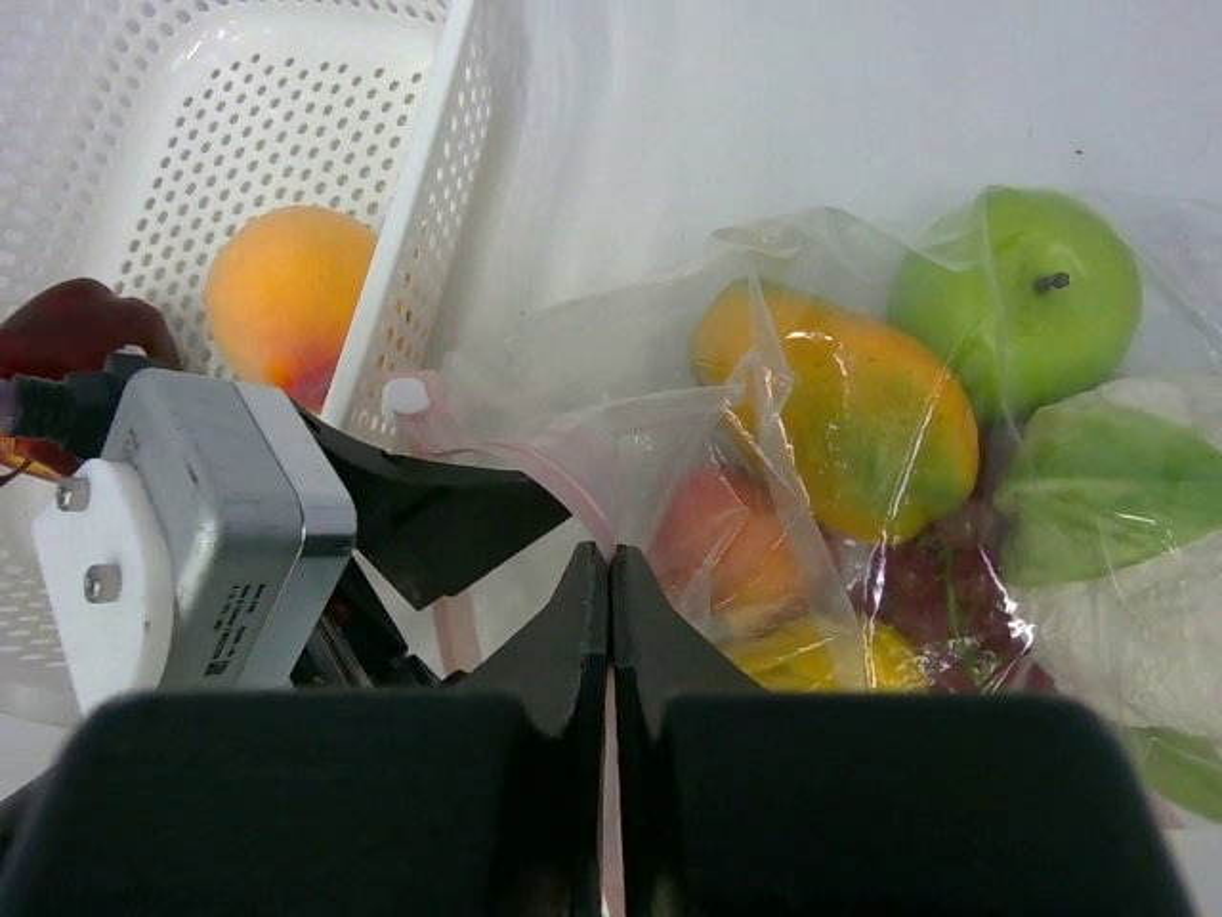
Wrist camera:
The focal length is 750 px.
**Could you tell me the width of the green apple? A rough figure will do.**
67 mm.

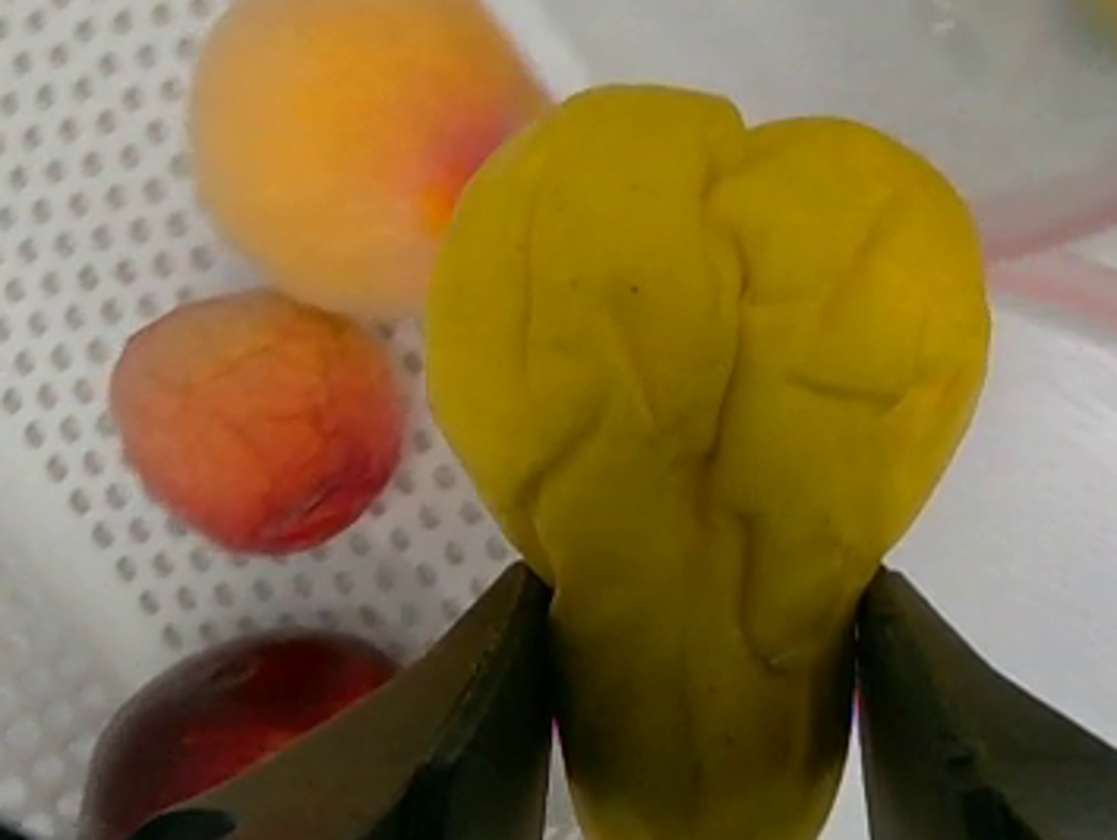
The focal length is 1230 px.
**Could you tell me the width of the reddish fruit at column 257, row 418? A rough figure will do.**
63 mm.

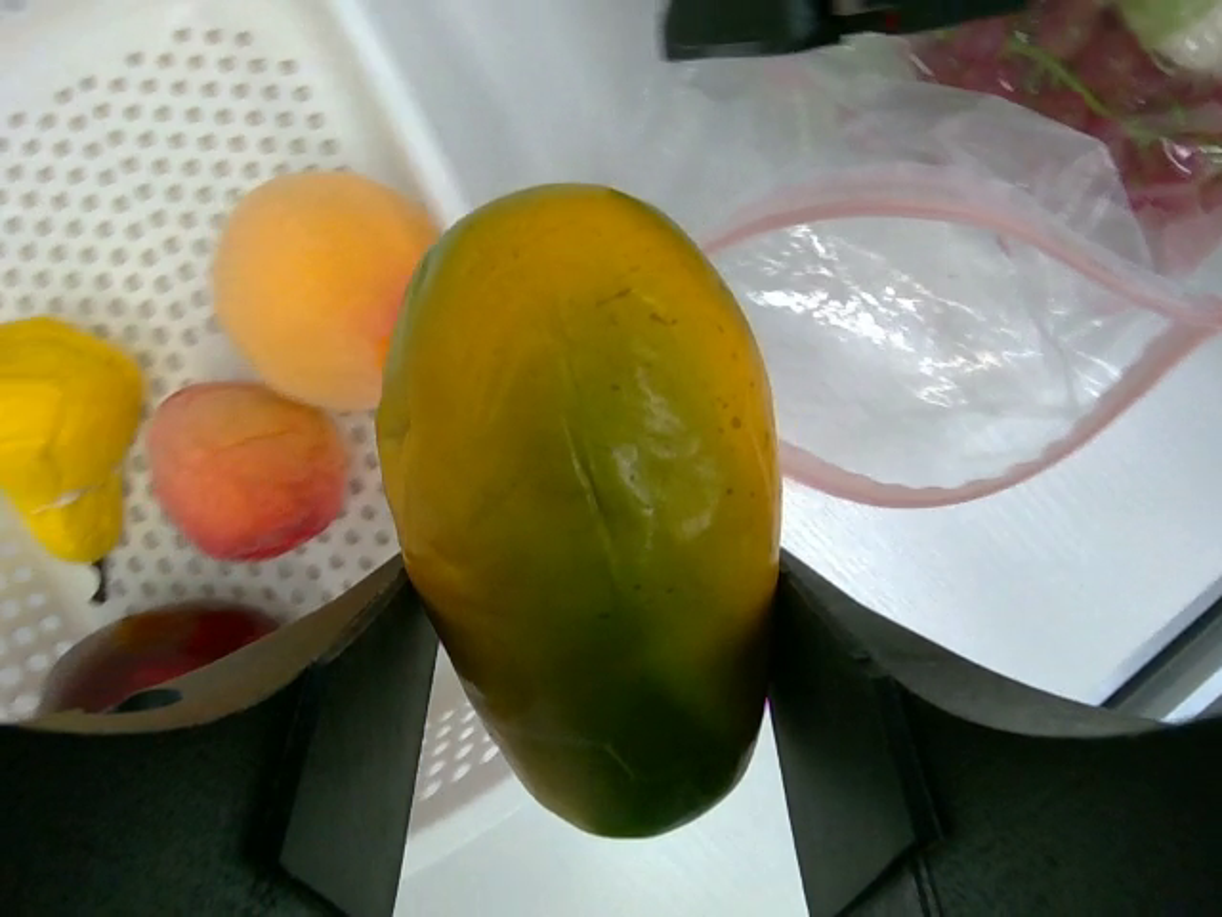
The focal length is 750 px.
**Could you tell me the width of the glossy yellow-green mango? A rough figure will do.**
57 mm.

